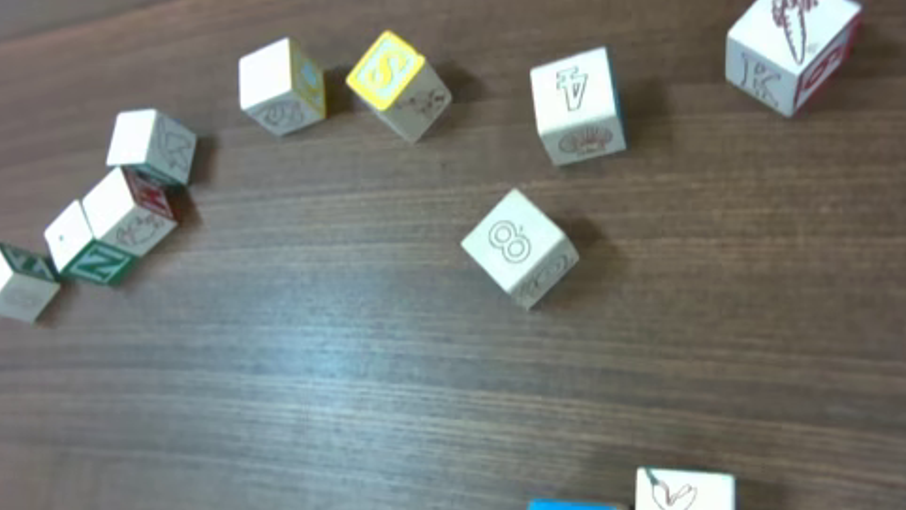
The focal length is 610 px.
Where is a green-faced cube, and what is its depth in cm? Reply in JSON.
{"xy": [12, 281], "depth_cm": 33.8}
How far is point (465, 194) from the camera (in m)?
0.28
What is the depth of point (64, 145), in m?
0.39
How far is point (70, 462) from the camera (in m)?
0.33
